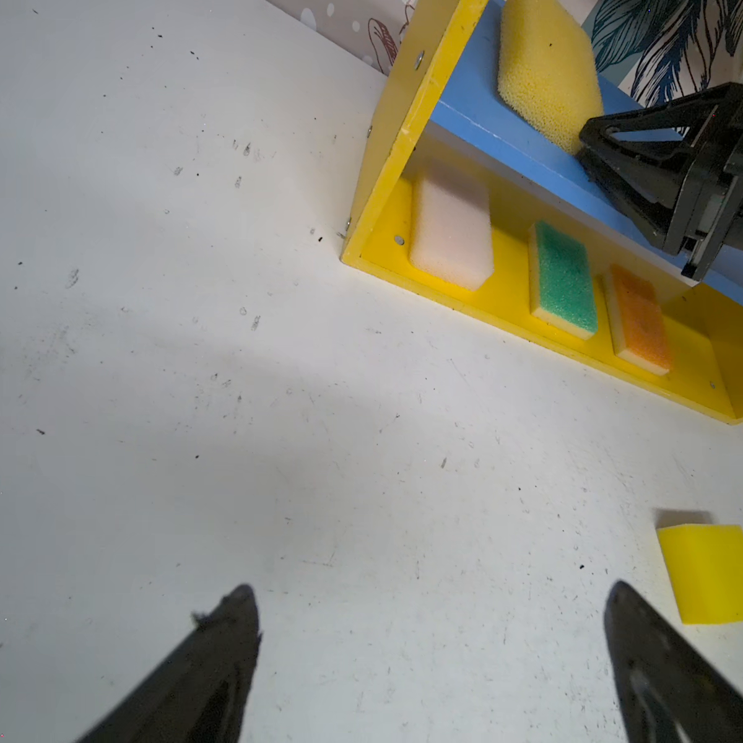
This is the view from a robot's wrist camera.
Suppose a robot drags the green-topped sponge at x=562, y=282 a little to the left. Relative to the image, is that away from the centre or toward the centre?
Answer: Toward the centre
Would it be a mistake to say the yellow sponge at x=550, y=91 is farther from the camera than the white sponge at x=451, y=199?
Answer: Yes
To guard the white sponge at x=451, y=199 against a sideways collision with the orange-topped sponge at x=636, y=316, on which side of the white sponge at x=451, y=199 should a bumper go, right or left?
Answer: Right
